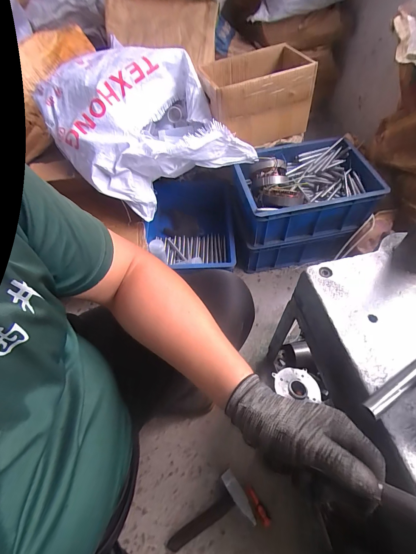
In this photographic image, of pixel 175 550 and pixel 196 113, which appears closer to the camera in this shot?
pixel 175 550

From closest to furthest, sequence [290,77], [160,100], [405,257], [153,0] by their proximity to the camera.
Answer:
[405,257] → [290,77] → [160,100] → [153,0]

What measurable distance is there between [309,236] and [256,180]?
0.248 meters

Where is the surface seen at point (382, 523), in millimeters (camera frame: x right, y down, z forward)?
(354, 501, 595)

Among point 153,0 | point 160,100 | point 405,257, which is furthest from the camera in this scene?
point 153,0

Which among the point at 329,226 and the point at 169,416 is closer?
the point at 169,416

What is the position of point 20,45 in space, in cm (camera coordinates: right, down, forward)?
(-78.1, -96.7, 122.2)

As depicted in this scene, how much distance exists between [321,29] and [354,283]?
4.466 feet

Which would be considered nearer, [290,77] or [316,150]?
[290,77]

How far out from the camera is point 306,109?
94.7 centimetres

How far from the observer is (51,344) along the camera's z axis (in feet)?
0.965

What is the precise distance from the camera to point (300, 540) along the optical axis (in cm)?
64.0

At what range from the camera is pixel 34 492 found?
0.268 meters

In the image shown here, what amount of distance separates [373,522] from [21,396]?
0.729 m

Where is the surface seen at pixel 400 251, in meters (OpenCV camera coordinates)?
(0.329, -0.044, 0.501)

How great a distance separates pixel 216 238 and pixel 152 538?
2.785ft

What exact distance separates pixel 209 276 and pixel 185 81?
73.5 cm

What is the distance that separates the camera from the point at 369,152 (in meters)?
1.099

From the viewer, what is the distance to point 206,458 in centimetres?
74.4

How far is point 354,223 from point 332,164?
0.722 ft

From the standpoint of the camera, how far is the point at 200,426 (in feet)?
2.548

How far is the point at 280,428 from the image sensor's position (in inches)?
11.05

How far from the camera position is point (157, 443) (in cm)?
76.0
